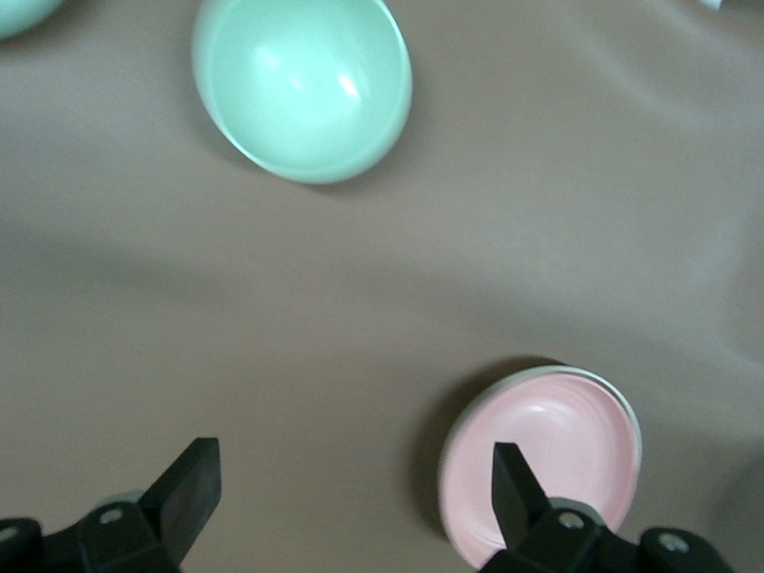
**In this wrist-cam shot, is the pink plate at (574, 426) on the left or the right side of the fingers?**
right

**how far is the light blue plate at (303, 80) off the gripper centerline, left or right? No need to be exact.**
left 0.05 meters

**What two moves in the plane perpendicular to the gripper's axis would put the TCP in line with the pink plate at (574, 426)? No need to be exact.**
right 0.18 meters and down 0.08 meters

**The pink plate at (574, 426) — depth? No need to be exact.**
0.42 meters

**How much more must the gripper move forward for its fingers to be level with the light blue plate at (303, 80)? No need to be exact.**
0.19 meters

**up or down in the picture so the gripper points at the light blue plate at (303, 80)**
up

